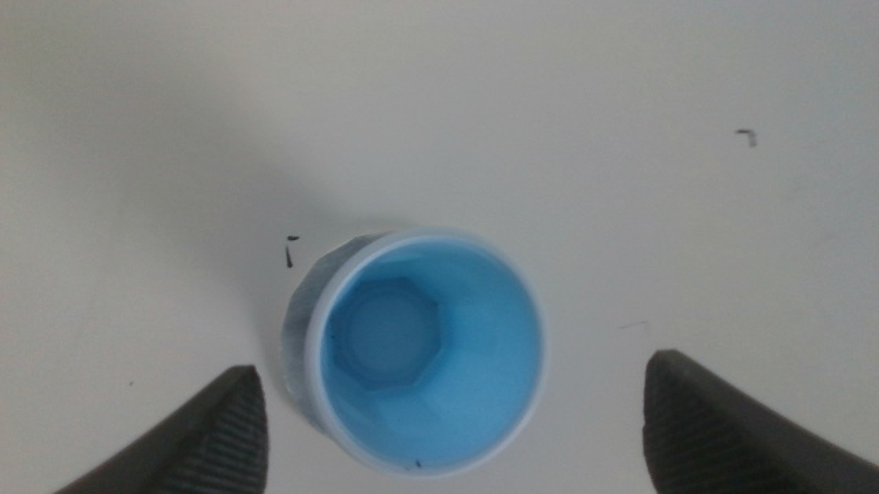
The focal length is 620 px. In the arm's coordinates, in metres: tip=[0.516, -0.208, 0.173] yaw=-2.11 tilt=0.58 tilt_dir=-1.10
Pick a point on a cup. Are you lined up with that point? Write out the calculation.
Cup: pixel (419, 349)
Where the gripper would land: (349, 369)
Offset right in the picture ≈ 0.026 m
Offset up in the picture ≈ 0.006 m
Picture right, in the arm's axes = (cos(yaw), sin(yaw)) = (cos(-2.11), sin(-2.11)) = (-0.513, -0.858)
Picture up, in the arm's axes = (-sin(yaw), cos(yaw)) = (0.858, -0.513)
Move = offset right * picture right + offset up * picture up = 0.026 * (-0.513, -0.858) + 0.006 * (0.858, -0.513) = (-0.008, -0.025) m
Target = tip + move = (0.516, -0.208) + (-0.008, -0.025) = (0.508, -0.233) m
Length of the move = sqrt((-0.008)^2 + (-0.025)^2) = 0.026 m
Lined up (within 0.02 m)? 0.026 >= 0.02, so no
